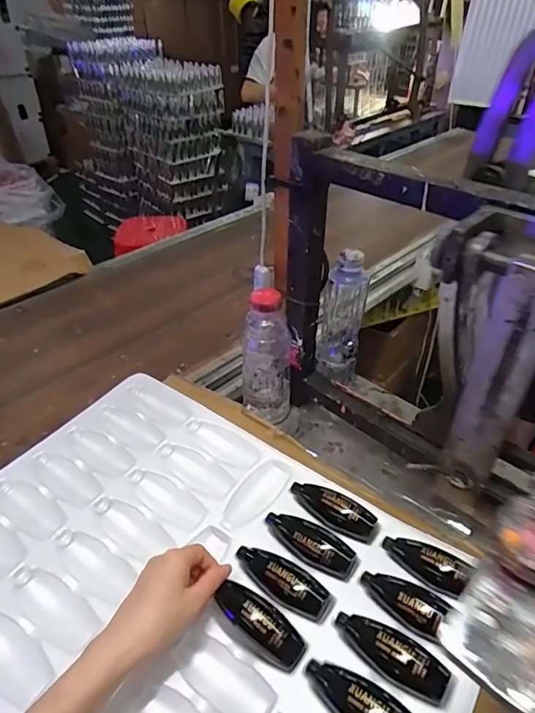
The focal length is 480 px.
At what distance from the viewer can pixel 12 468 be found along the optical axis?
0.61 metres

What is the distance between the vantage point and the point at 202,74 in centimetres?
229.8

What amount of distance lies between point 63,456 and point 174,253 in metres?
0.77

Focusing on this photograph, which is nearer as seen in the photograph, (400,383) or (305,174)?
(305,174)

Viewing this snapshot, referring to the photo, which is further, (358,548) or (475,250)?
(358,548)

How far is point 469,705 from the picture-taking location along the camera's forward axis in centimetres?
39.6

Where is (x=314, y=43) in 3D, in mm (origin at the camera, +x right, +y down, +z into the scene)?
(176, -1171, 1811)

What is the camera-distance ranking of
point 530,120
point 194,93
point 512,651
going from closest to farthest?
point 512,651 → point 530,120 → point 194,93

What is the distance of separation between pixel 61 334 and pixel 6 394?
181 millimetres

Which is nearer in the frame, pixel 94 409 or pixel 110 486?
pixel 110 486

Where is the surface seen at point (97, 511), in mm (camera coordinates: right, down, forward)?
(-195, 177, 556)

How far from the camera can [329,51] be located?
186.2 cm

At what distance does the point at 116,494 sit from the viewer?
57.2 centimetres

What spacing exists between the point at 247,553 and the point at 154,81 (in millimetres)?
2263

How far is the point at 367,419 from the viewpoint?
630 mm

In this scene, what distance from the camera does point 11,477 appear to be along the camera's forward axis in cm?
59.0

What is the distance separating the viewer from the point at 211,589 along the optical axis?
44.1cm

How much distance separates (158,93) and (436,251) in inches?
87.59

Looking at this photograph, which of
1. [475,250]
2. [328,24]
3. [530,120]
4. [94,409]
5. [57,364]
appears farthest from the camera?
[328,24]

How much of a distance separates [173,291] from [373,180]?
697 millimetres

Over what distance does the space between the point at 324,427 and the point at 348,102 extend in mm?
2027

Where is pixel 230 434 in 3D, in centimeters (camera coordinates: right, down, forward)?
(-4.9, 10.4, 64.6)

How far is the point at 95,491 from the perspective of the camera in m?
0.57
